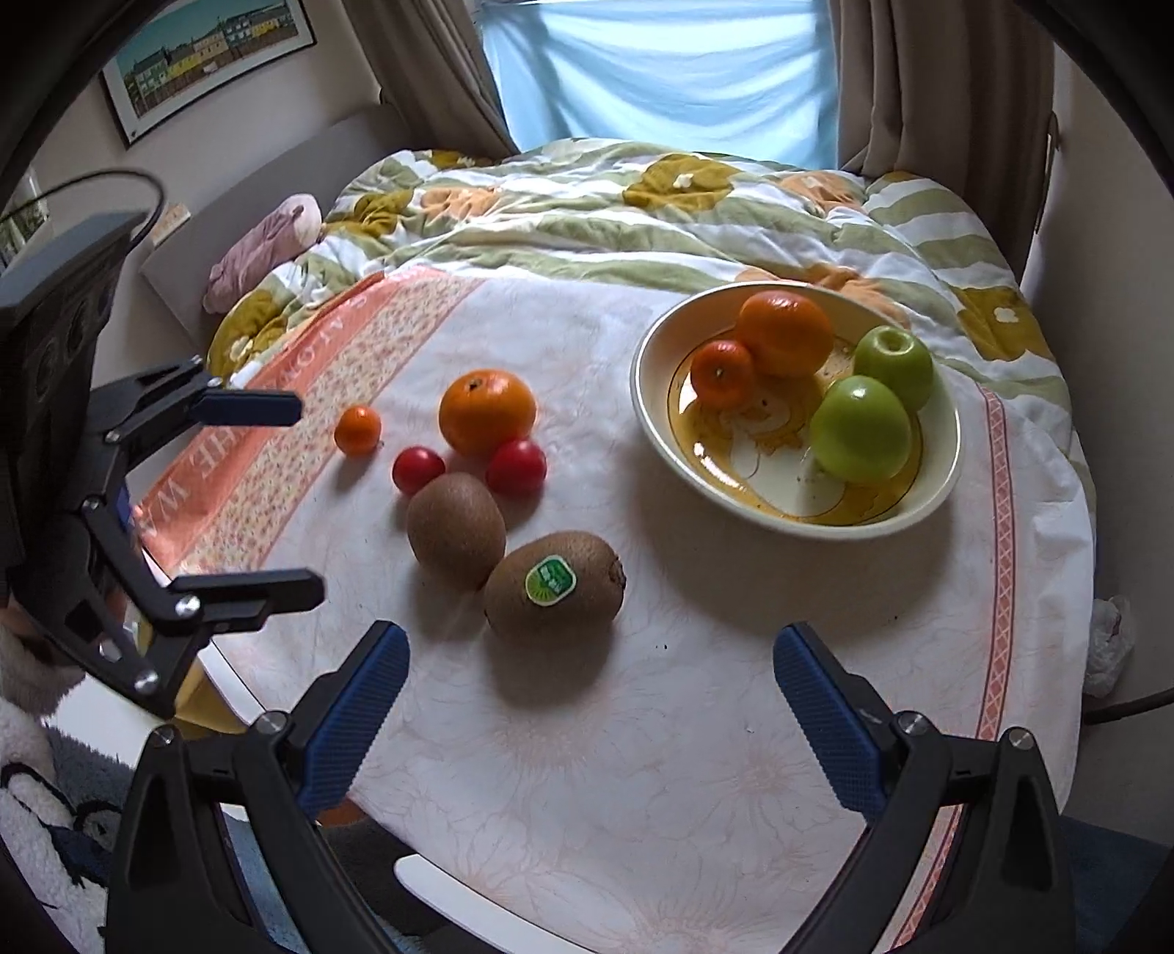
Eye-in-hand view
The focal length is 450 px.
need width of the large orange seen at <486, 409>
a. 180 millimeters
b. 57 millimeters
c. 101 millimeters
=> b
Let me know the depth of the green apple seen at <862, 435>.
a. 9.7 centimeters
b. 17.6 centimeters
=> b
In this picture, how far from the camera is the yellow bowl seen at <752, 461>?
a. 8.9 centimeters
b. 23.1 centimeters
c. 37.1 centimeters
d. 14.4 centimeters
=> b
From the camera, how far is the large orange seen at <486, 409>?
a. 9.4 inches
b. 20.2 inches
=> a
